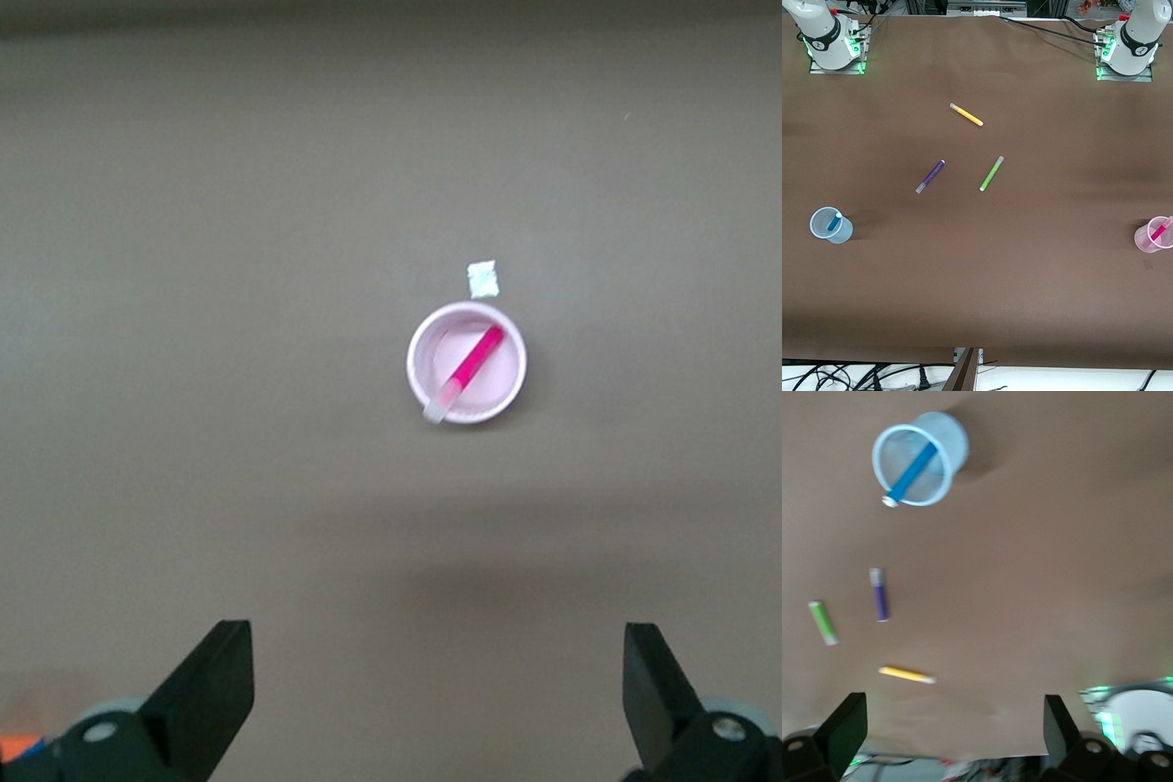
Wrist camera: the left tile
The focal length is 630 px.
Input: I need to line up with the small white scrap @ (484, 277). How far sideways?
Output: right 1.3 centimeters
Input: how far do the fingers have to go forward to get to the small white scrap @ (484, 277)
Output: 41.6 centimeters
